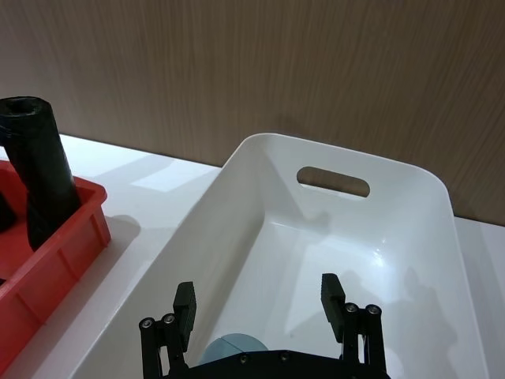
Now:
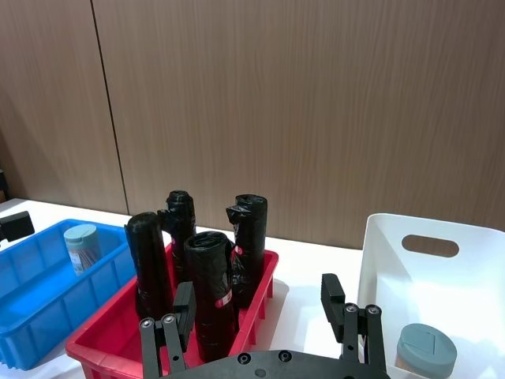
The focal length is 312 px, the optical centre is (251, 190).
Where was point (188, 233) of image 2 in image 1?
out of view
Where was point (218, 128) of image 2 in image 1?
out of view
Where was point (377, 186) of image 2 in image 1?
[281, 88]
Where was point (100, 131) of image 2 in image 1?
out of view
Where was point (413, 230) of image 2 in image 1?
[313, 160]
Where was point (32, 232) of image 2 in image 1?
out of view
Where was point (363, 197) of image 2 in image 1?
[262, 104]
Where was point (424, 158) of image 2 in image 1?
[349, 45]
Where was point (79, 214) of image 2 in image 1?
out of view
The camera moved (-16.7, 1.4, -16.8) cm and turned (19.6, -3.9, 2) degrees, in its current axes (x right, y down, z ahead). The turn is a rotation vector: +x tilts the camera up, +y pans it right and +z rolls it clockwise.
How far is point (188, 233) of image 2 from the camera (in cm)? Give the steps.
In image 1: out of view, so can't triangulate
Depth ≈ 46.2 cm
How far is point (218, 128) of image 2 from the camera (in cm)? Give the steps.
In image 1: out of view, so can't triangulate
Depth ≈ 61.4 cm
